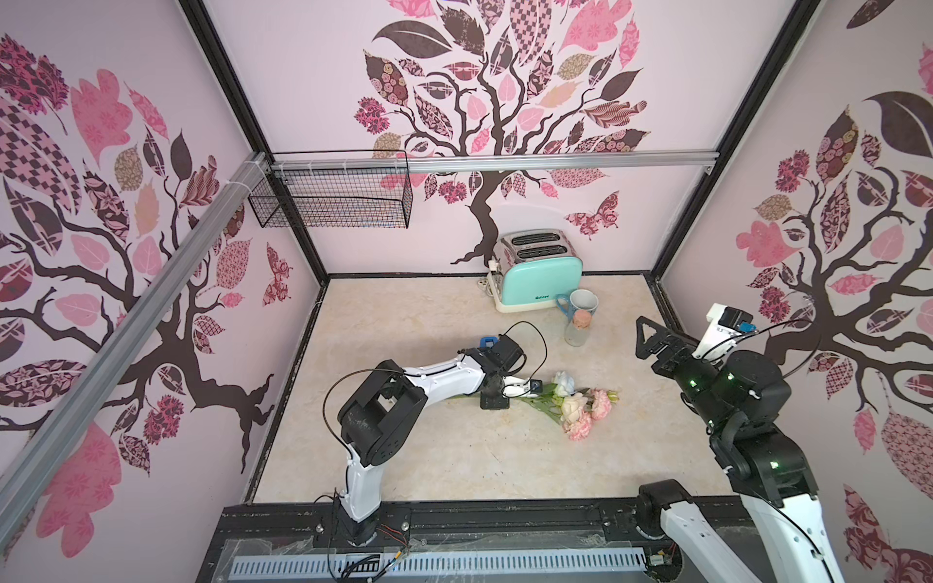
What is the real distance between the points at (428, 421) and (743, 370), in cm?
68.9
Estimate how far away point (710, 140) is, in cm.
93.1
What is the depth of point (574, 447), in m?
0.858
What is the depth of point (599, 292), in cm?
118.7
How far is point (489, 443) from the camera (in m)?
0.868
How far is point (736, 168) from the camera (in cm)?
92.1
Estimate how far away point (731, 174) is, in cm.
93.9
